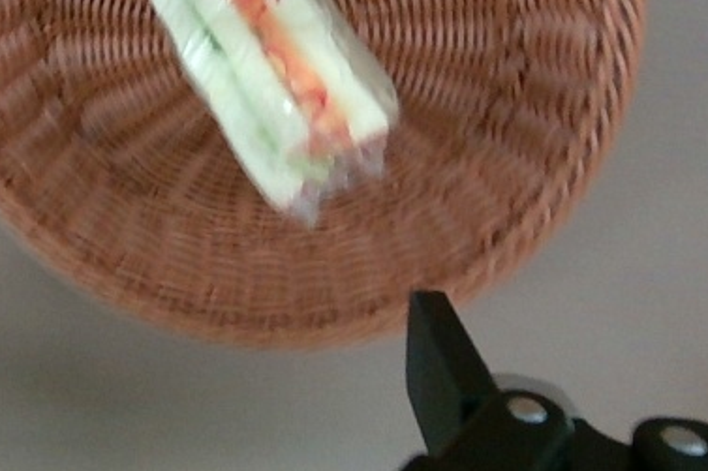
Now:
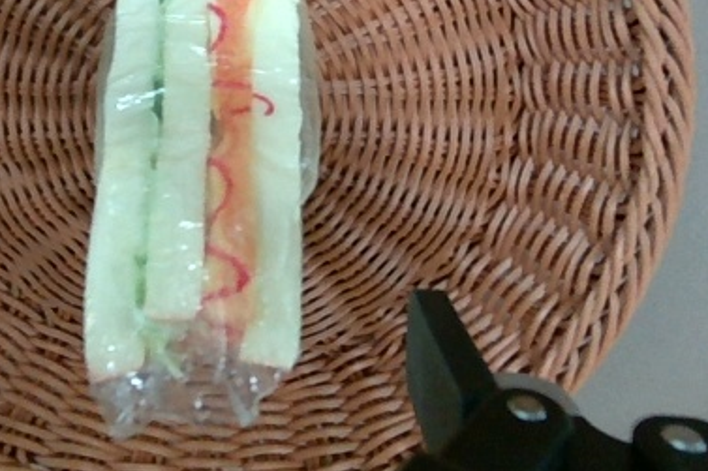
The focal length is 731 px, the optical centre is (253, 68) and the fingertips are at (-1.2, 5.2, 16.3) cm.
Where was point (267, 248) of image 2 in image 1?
[326, 73]
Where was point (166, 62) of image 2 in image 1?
[203, 16]
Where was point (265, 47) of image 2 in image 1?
out of view
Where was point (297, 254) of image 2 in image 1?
[343, 62]
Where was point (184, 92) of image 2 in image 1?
[223, 23]
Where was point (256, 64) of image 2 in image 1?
out of view
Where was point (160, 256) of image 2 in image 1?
[271, 121]
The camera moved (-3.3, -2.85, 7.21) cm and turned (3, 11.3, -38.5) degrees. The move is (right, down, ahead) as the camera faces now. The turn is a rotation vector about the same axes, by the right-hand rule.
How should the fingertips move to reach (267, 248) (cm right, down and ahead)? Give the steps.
Same point in image 1: (326, 73)
Lens distortion: small
With the camera's turn undone = (326, 73) rotated by (-3, -11.3, 38.5) degrees = (160, 106)
Parallax in y = 106 - 248 = -142 px
Pixels from centre = 106 - 68 = 38 px
Depth = (focal length * move down - pixels from centre * move ahead) / parallax = (731 * (-2.85) - 38 * 7.21) / (-142) = (-2083.35 - 273.98) / (-142) = -2357.33 / (-142) = 16.6 cm
Right of the camera = (x - centre x) * depth / focal length = (267 - 253) * 16.6 / 731 = 0.3 cm
Down from the camera = (y - centre y) * depth / focal length = (248 - 68) * 16.6 / 731 = 4.1 cm
Offset = (right, down, depth) - fingertips = (0.3, 4.1, 16.6) - (-1.2, 5.2, 16.3) = (1.5, -1.1, 0.3) cm
Between the fingers? maybe
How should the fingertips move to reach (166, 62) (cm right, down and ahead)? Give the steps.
Same point in image 1: (203, 16)
Lens distortion: small
With the camera's turn undone = (203, 16) rotated by (-3, -11.3, 38.5) degrees = (98, -17)
Parallax in y = -17 - 62 = -79 px
Pixels from centre = -17 - 68 = -85 px
Depth = (focal length * move down - pixels from centre * move ahead) / parallax = (731 * (-2.85) - (-85) * 7.21) / (-79) = (-2083.35 - (-612.85)) / (-79) = -1470.5 / (-79) = 18.6 cm
Right of the camera = (x - centre x) * depth / focal length = (166 - 253) * 18.6 / 731 = -2.2 cm
Down from the camera = (y - centre y) * depth / focal length = (62 - 68) * 18.6 / 731 = -0.2 cm
Offset = (right, down, depth) - fingertips = (-2.2, -0.2, 18.6) - (-1.2, 5.2, 16.3) = (-1.0, -5.4, 2.3) cm
Between the fingers? no
